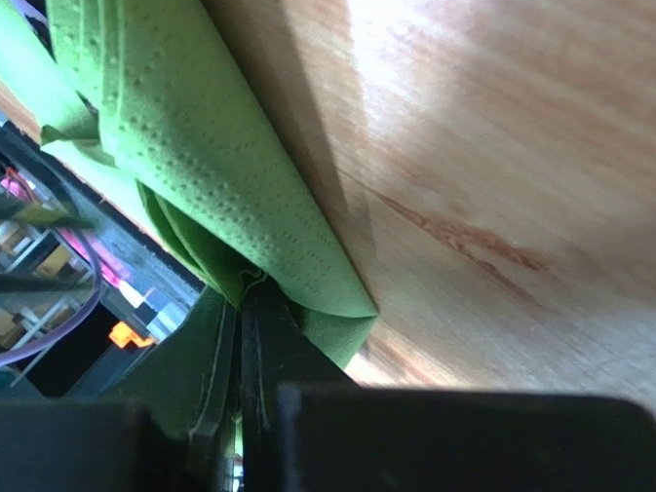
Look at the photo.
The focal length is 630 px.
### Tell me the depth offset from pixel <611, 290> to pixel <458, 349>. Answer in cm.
4.7

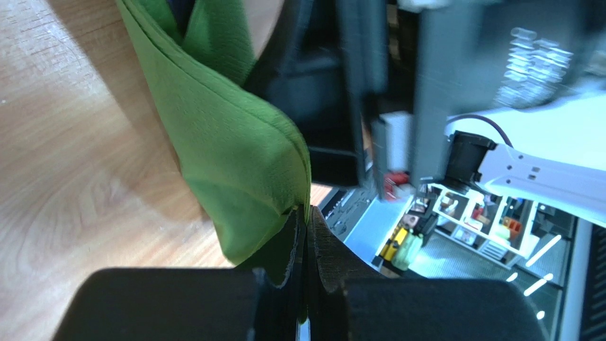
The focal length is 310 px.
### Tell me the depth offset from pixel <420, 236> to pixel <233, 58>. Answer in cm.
-406.1

